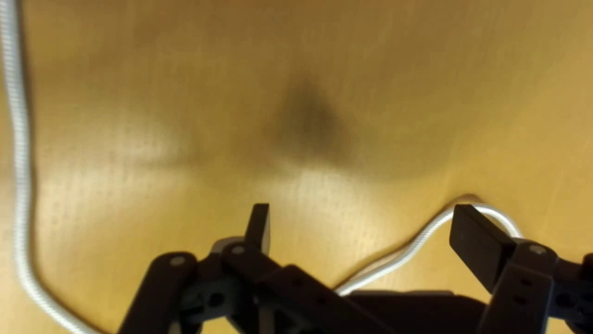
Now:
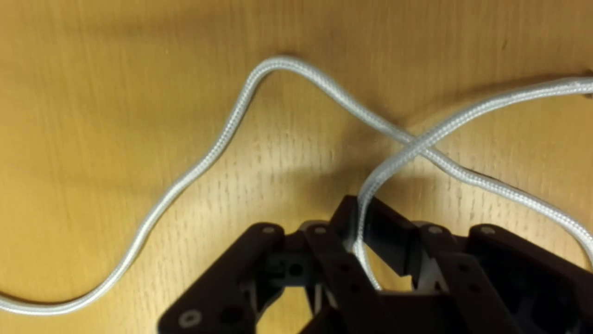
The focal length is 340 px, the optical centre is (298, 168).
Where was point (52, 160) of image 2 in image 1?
hidden
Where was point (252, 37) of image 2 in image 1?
[447, 168]
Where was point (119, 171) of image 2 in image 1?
[316, 251]
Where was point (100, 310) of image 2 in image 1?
out of view
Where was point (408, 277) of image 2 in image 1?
on the gripper
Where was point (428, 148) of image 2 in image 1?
hidden
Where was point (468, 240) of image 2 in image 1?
on the gripper
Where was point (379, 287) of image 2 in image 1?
on the gripper
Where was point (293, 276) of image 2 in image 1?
on the gripper
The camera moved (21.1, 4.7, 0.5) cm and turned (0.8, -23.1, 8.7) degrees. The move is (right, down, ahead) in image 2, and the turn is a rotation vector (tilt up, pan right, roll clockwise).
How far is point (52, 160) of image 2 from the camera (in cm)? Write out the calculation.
In image 1: hidden, so can't triangulate
Estimated depth ≈ 19.9 cm
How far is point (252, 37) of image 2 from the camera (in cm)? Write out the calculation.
In image 1: (447, 168)
Lens distortion: small
Without the rotation = (447, 168) rotated by (-0.8, 23.1, -8.7) degrees = (657, 131)
Disparity in x = 657 − 252 = 405 px
Pixels from centre = 657 − 298 = 359 px
Depth = (focal length × move right − pixels from centre × move ahead) ÷ disparity = (340 × 21.1 − 359 × 0.5) ÷ 405 = (7174 − 179.5) ÷ 405 = 6994.5 ÷ 405 = 17.3 cm
